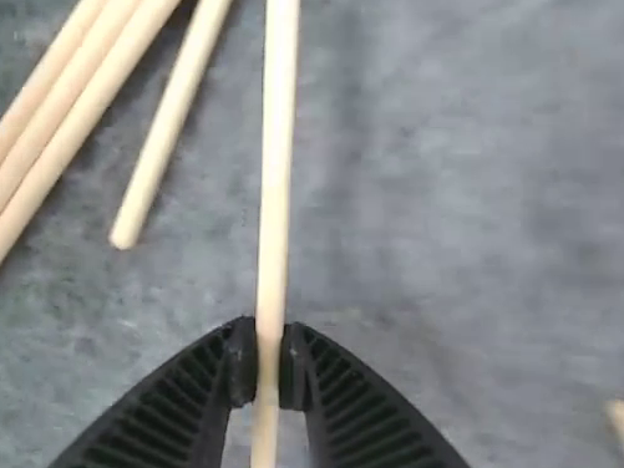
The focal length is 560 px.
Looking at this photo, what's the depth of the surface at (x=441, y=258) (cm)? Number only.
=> 13.9
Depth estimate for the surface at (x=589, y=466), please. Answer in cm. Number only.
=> 15.6
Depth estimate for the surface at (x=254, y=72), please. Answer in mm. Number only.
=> 126
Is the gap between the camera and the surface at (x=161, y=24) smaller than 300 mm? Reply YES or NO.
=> YES.
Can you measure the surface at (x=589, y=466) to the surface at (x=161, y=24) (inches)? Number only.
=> 6.2
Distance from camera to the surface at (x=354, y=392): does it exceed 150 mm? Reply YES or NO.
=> NO.
